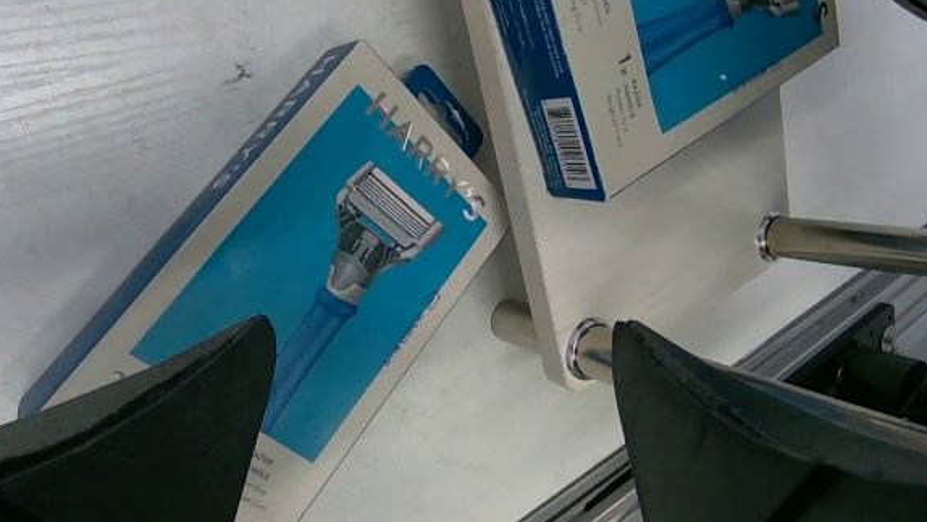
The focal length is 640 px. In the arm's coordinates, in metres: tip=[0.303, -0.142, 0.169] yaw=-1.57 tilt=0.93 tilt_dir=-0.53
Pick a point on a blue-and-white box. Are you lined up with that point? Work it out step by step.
Blue-and-white box: pixel (346, 227)
Where the gripper would land if lowered vertically: (282, 267)
Error right in the picture ~ 0.027 m
Error up in the picture ~ 0.015 m
Picture right, in the arm's axes = (cos(yaw), sin(yaw)) = (cos(-1.57), sin(-1.57)) = (0.001, -1.000)
Picture up, in the arm's axes = (-sin(yaw), cos(yaw)) = (1.000, 0.001)
Move = error right * picture right + error up * picture up = 0.027 * (0.001, -1.000) + 0.015 * (1.000, 0.001) = (0.015, -0.027) m
Goal = tip + move = (0.303, -0.142) + (0.015, -0.027) = (0.318, -0.169) m
Distance to move = sqrt(0.015**2 + (-0.027)**2) = 0.031 m
Lined up (within 0.02 m)? 0.031 >= 0.02, so no
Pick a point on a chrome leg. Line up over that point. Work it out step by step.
Chrome leg: pixel (887, 249)
Where the gripper would land if lowered vertically: (282, 267)
Error right in the picture ~ 0.283 m
Error up in the picture ~ 0.001 m
Picture right, in the arm's axes = (cos(yaw), sin(yaw)) = (cos(-1.57), sin(-1.57)) = (0.001, -1.000)
Picture up, in the arm's axes = (-sin(yaw), cos(yaw)) = (1.000, 0.001)
Move = error right * picture right + error up * picture up = 0.283 * (0.001, -1.000) + 0.001 * (1.000, 0.001) = (0.001, -0.283) m
Goal = tip + move = (0.303, -0.142) + (0.001, -0.283) = (0.304, -0.425) m
Distance to move = sqrt(0.001**2 + (-0.283)**2) = 0.283 m
Already lined up (within 0.02 m)? 0.283 >= 0.02, so no
